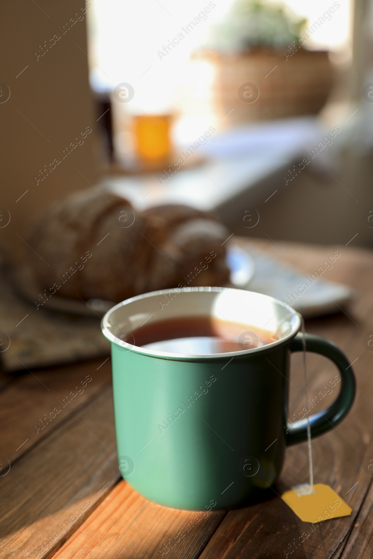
> please estimate depth for the wicker basket
A rough figure will do.
128 centimeters.
> Work out how far the white rim of mug at (197, 355) is from the croissant at (123, 247). A rough figure will do.
24 centimeters.
> how far is the green enamel mug at (211, 401) from the wicker basket at (272, 84) in real life
A rough figure will do.
102 centimeters.
> Which is nearer to us in this shot, the green enamel mug at (211, 401) or the croissant at (123, 247)?
The green enamel mug.
> How much greater is the camera distance to the tea bag string at (307, 400) than to the white rim of mug at (197, 355)? A rough figure will do.
6 centimeters.
> How far does the yellow tea bag tag at (316, 503) sit from the tea bag string at (307, 400)? A rough figure will do.
5 centimeters.
> Say which is nearer to the lens: point (49, 79) or point (123, 409).
Point (123, 409).
